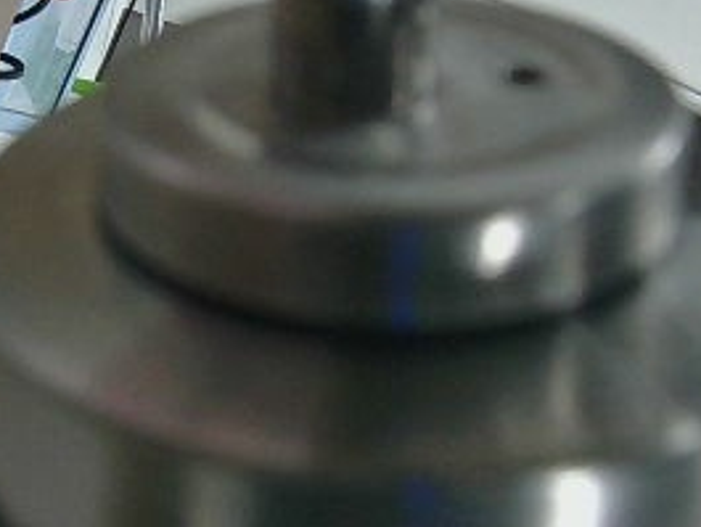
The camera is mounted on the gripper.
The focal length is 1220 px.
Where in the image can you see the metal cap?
(395,271)
